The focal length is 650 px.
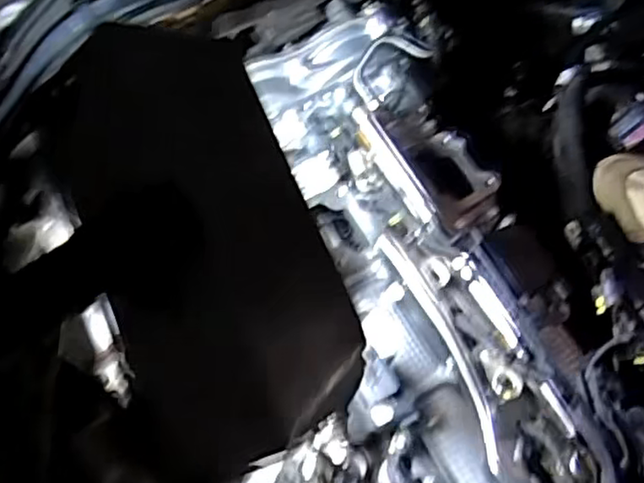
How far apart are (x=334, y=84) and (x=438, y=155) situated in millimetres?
110

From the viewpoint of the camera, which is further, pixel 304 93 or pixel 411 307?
pixel 304 93

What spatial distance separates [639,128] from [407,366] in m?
0.33

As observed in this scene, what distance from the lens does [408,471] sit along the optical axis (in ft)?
1.59

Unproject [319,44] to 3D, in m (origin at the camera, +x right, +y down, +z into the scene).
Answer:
(-0.003, -0.167, 0.556)

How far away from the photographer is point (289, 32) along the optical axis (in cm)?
55.0

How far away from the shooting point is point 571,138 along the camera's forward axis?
606 millimetres

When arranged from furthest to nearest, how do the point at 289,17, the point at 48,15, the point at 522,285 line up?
the point at 48,15
the point at 289,17
the point at 522,285

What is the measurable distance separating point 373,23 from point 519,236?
0.22m

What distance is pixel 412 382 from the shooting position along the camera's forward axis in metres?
0.49

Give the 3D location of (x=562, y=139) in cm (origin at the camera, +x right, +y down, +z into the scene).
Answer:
(22.3, -9.5, 62.8)

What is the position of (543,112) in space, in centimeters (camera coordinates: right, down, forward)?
(21.6, -12.7, 66.0)

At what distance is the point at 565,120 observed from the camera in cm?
62.5

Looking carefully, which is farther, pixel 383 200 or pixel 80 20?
pixel 80 20

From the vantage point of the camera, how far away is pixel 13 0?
56.0 cm

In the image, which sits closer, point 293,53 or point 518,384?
point 518,384

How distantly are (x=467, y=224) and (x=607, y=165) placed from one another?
6.47 inches

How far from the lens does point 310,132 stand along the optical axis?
0.55 metres

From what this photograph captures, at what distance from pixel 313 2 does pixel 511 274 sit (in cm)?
26.8

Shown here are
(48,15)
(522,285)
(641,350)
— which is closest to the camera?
(641,350)

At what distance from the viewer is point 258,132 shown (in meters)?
0.31

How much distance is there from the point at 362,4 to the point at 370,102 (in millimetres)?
107

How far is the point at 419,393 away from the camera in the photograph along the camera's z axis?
0.48 meters
